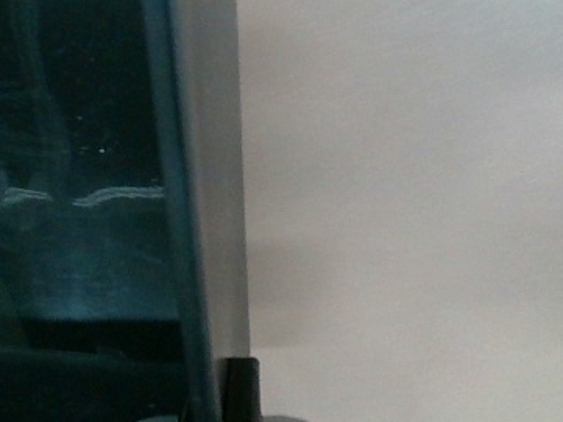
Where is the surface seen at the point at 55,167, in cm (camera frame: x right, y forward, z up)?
(-7.5, 19.7, 1.5)

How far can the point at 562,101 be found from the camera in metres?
0.230

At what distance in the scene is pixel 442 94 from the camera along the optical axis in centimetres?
23.1

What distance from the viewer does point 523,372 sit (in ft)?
0.898

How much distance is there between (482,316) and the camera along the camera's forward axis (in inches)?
10.42

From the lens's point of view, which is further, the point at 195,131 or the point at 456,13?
the point at 456,13

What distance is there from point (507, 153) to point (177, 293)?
180 millimetres

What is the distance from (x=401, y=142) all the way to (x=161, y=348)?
0.122 meters

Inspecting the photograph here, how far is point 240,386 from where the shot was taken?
0.472 ft

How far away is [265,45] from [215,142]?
0.436 feet

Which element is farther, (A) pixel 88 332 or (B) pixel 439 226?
(B) pixel 439 226

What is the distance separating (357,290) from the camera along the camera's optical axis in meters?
0.262

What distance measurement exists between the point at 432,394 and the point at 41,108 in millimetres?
207

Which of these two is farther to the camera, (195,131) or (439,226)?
(439,226)

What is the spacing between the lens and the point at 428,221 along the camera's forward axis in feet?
0.820

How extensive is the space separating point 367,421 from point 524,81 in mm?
166

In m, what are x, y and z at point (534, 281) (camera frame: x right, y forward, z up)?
(0.106, 0.258, -0.029)

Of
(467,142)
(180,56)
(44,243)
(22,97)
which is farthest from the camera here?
(467,142)

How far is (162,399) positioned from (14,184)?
98 millimetres

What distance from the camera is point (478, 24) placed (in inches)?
8.70

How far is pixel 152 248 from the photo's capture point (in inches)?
8.24

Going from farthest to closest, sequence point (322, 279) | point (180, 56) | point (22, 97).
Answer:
point (322, 279)
point (22, 97)
point (180, 56)

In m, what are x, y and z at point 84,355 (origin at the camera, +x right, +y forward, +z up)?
(-0.075, 0.233, -0.055)
